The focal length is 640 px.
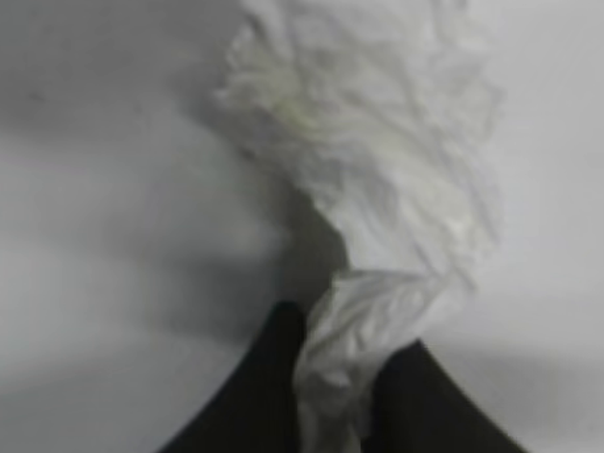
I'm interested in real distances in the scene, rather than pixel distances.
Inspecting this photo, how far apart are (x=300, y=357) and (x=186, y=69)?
0.202ft

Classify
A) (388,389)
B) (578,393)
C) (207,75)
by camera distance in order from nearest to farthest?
(388,389) < (207,75) < (578,393)

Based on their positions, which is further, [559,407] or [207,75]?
[559,407]

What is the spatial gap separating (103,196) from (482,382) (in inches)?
4.04

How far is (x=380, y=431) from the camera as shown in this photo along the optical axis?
0.308 ft

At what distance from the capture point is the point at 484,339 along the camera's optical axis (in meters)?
0.16

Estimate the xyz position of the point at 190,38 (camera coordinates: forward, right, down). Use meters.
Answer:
(0.126, -0.021, -0.036)

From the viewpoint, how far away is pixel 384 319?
108 millimetres

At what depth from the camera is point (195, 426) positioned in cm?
8.1

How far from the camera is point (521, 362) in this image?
162 millimetres

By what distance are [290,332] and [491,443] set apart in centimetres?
4.0

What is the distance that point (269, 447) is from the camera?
7.7cm

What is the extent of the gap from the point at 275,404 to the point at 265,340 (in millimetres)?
19

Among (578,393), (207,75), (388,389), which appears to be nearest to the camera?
(388,389)

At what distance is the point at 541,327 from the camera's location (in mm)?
158

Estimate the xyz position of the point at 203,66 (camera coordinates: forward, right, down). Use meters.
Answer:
(0.128, -0.019, -0.031)

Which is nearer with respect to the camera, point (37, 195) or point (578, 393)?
point (37, 195)

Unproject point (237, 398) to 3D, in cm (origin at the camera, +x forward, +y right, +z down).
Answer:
(8.7, -0.9, 2.3)

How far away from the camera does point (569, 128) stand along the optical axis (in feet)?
0.45

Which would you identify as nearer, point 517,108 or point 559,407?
point 517,108

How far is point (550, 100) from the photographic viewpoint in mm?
134

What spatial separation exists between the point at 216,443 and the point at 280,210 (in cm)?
6.7
